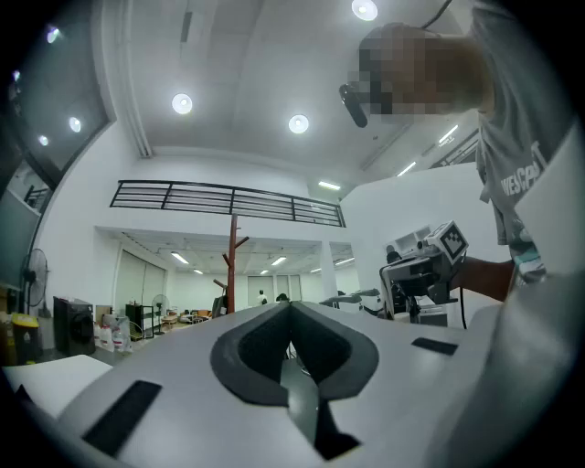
**Could you check which is nearer to the camera, the point at [237, 190] or the coat rack located at [231, 267]?
(A) the point at [237, 190]
(B) the coat rack located at [231, 267]**
B

**Looking at this photo, what's the depth of the point at [250, 122]?
(A) 426 centimetres
(B) 283 centimetres
(C) 188 centimetres
(D) 641 centimetres**
B

**What's the distance from my viewpoint to the point at [210, 122]?
(A) 559 centimetres
(B) 257 centimetres**
B

**How far is the point at [250, 122] away from the coat rack located at [231, 267]?
(A) 771 centimetres
(B) 378 centimetres**
B

**Tell me how far into the scene the point at [328, 155] sits, measured from the camera.
(A) 403 centimetres
(B) 192 centimetres**
A

**The point at [210, 122] from the point at [237, 190], distance?
(A) 132 centimetres
(B) 405 centimetres
(C) 279 centimetres
(D) 192 centimetres**
D

**Please report the distance between the lens and the point at [259, 128].
(A) 195 centimetres
(B) 301 centimetres**
B

